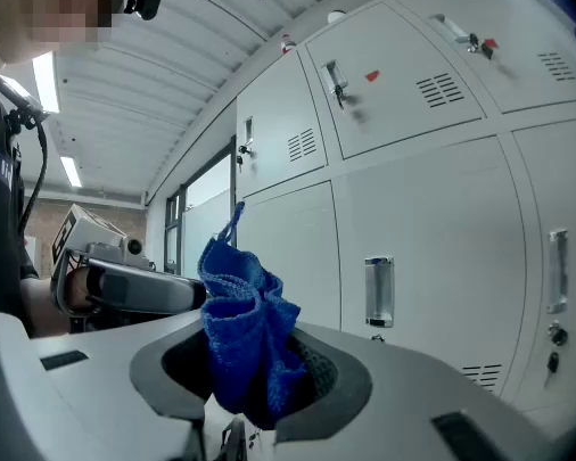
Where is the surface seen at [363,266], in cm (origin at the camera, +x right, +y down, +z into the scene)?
(12.1, 5.7, 26.7)

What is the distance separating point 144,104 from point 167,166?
1.256m

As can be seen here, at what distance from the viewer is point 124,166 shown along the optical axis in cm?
208.6

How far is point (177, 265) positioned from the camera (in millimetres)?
2680

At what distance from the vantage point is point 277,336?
3.07 inches

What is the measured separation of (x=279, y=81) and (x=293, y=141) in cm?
23.8

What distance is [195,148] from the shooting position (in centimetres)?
191.0

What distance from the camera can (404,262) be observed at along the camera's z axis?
23.2 centimetres

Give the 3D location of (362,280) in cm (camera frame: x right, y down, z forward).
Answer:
(12.0, 7.9, 26.6)

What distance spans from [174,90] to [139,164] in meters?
1.788

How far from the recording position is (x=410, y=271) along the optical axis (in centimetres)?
22.6

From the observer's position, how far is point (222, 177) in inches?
80.57

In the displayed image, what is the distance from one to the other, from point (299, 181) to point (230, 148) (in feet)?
6.365

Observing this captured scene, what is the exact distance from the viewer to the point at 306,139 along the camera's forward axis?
351 mm

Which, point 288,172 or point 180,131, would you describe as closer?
point 288,172

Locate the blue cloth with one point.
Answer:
(248, 340)

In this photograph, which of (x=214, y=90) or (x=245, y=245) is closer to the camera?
(x=245, y=245)

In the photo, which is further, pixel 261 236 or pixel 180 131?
pixel 180 131
